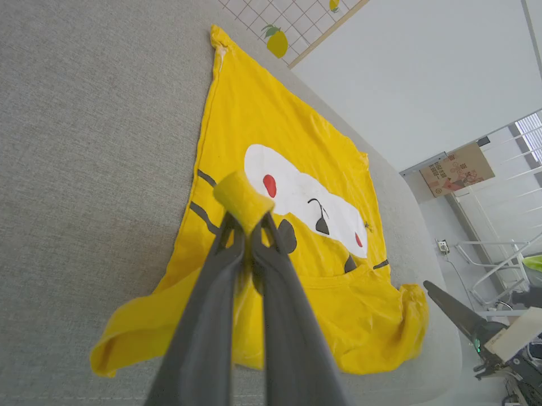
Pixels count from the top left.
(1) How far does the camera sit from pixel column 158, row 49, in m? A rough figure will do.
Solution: 0.24 m
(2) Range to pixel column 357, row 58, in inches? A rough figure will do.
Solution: 45 in
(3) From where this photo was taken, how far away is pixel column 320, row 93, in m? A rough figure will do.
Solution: 1.30 m
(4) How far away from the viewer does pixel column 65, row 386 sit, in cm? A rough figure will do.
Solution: 14 cm
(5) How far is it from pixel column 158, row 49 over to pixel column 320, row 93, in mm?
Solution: 1170 mm
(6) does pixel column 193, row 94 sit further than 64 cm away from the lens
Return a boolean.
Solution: false
